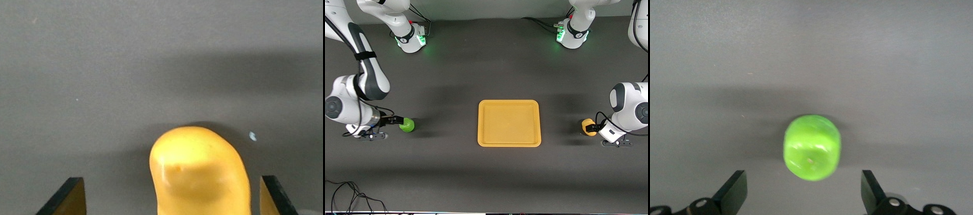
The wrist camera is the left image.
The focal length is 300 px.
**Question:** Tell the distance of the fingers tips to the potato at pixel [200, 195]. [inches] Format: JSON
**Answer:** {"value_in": 0.8}

